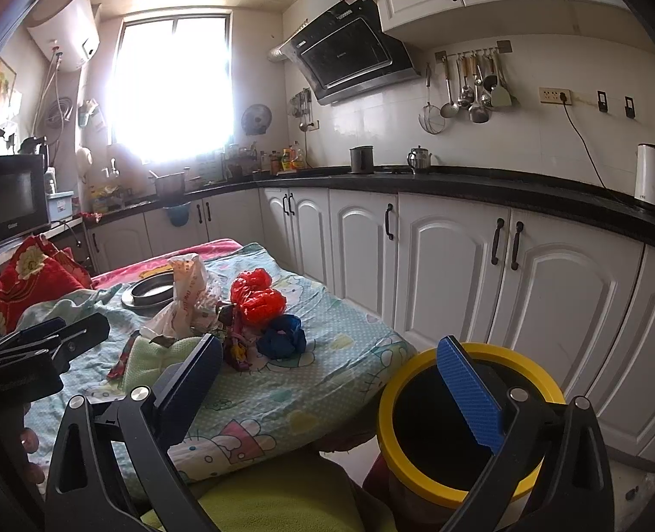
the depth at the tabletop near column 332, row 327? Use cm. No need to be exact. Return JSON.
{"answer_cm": 39}

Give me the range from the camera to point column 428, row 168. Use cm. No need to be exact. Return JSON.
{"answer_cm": 119}

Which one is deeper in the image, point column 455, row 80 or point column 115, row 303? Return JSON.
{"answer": "point column 455, row 80"}

